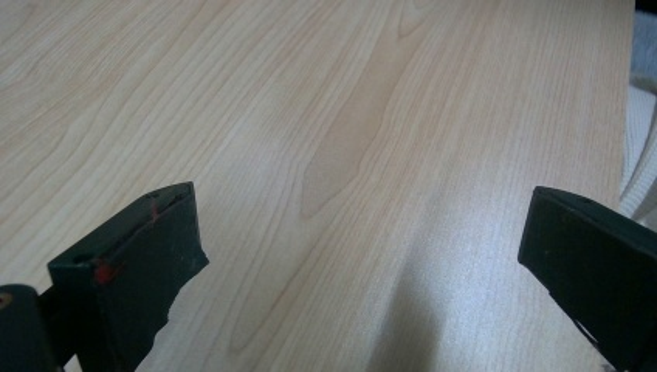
The camera depth at the point at (236, 132) is 16.9 centimeters.
Seen from the camera, the point at (81, 211) lies at a depth of 14.9 centimeters.
Of the point at (333, 259) and the point at (609, 113), the lower depth value goes to the point at (333, 259).
As far as I can tell, the point at (157, 93) is 18.1 centimeters from the camera.
The actual distance between the point at (236, 132) and the point at (609, 113) is close to 19.4 centimeters.
The point at (399, 188) has a depth from the camera of 15.4 centimeters.
distance from the point at (157, 93) to the point at (81, 211) is roughly 7.1 centimeters
The z-distance from the camera to the point at (625, 134) is 16.8 centimeters.
